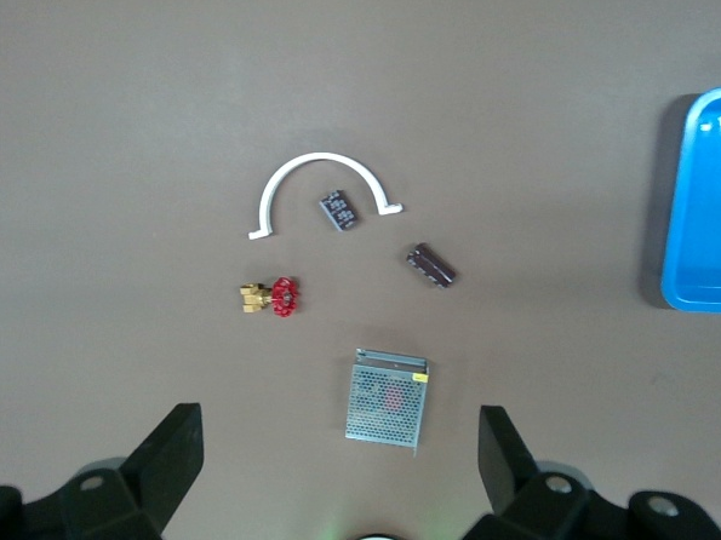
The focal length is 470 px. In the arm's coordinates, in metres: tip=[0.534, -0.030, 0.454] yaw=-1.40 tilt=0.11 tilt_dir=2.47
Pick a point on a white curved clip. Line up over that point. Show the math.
White curved clip: pixel (383, 207)
Going straight down, the gripper lands at: (391, 244)
Offset right in the picture ≈ -0.010 m
Offset up in the picture ≈ 0.050 m
Picture right, in the arm's axes = (cos(yaw), sin(yaw)) = (cos(-1.40), sin(-1.40)) = (0.170, -0.985)
Picture up, in the arm's axes = (-sin(yaw), cos(yaw)) = (0.985, 0.170)
Move = offset right * picture right + offset up * picture up = -0.010 * (0.170, -0.985) + 0.050 * (0.985, 0.170) = (0.048, 0.018) m
New position = tip + move = (0.534, -0.030) + (0.048, 0.018) = (0.582, -0.012) m
Length of the move = sqrt(0.048^2 + 0.018^2) = 0.051 m
Lined up before the move (within 0.02 m)? 0.051 >= 0.02, so no
